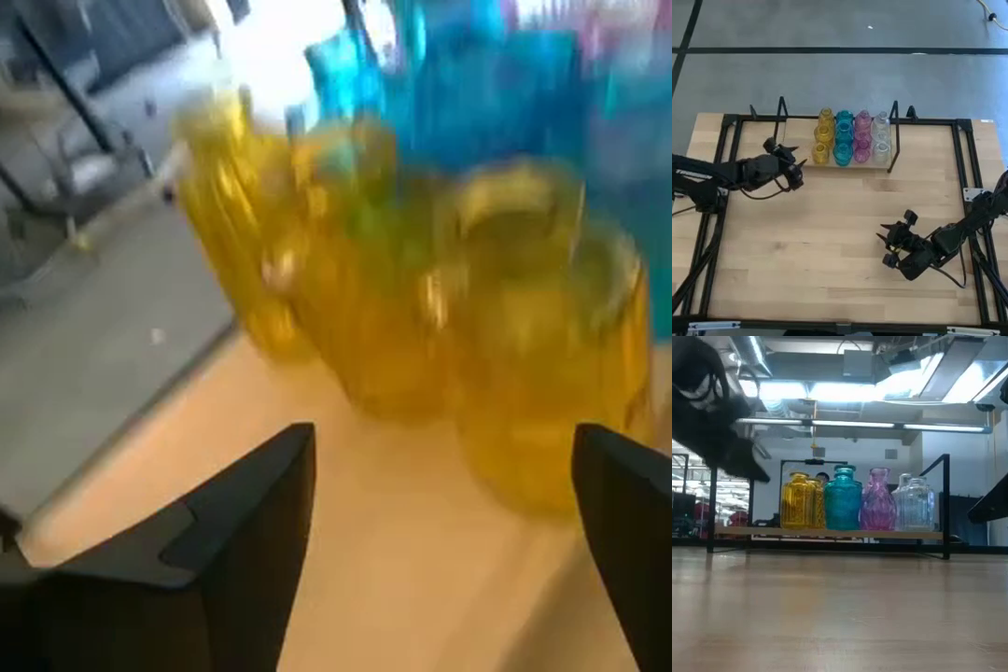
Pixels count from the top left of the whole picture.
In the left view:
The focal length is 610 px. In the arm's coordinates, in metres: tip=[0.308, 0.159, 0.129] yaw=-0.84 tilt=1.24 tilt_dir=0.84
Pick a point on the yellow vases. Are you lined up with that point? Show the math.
Yellow vases: at (533, 355)
Where the gripper would land if lowered straight down: (524, 651)
Error right in the picture ≈ 0.020 m
Error up in the picture ≈ 0.042 m
Picture right, in the arm's axes = (cos(yaw), sin(yaw)) = (cos(-0.84), sin(-0.84)) = (0.667, -0.745)
Picture up, in the arm's axes = (-sin(yaw), cos(yaw)) = (0.745, 0.667)
Move = error right × picture right + error up × picture up = 0.020 × (0.667, -0.745) + 0.042 × (0.745, 0.667) = (0.045, 0.013) m
Target = tip + move = (0.308, 0.159) + (0.045, 0.013) = (0.353, 0.172) m
Distance to move = √(0.045² + 0.013²) = 0.047 m
Lined up (within 0.02 m)? 0.047 ≥ 0.02, so no
